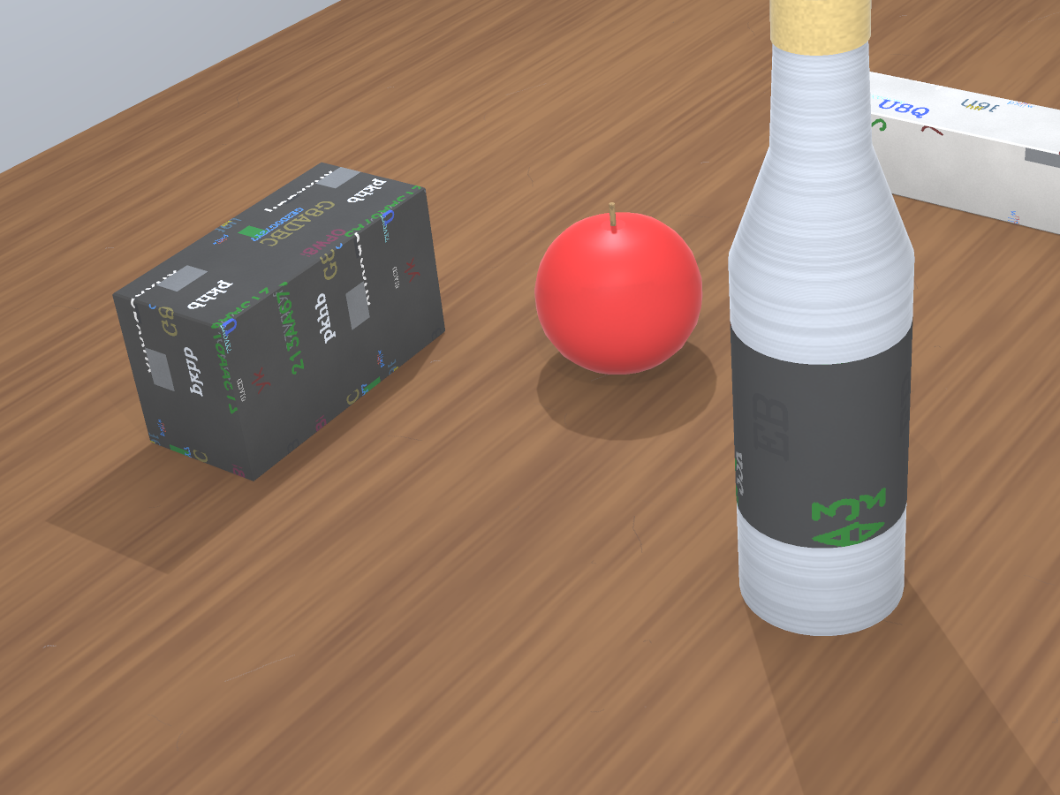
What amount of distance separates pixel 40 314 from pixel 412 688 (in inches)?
13.93

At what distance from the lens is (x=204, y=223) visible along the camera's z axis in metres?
0.938

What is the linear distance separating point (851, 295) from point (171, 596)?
0.959ft

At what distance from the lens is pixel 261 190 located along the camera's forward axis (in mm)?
965

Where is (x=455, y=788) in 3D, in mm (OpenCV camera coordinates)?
(-25, 129, 578)

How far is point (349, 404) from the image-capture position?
0.774 meters

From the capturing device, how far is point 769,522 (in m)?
0.604

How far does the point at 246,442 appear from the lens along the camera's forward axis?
2.372ft

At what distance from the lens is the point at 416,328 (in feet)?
2.626

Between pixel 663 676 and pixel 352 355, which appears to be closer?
pixel 663 676

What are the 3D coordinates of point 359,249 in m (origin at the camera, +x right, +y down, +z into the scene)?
(-0.073, -0.064, 0.752)

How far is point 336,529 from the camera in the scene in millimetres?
701

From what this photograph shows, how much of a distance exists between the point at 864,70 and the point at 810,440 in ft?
0.405

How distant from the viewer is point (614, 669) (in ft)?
2.029

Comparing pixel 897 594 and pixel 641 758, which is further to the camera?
pixel 897 594

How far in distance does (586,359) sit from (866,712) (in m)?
0.223

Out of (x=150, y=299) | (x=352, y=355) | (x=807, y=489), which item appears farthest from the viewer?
(x=352, y=355)
